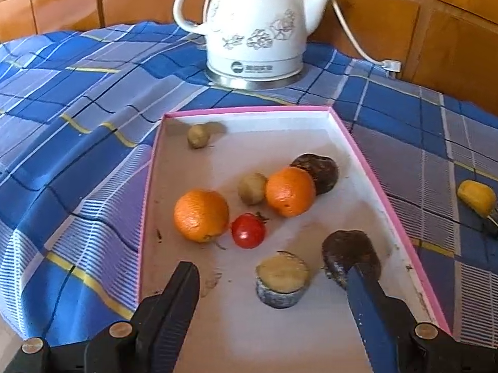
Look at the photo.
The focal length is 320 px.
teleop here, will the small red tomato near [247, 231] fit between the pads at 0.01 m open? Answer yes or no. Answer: no
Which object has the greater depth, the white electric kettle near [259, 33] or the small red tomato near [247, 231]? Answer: the white electric kettle
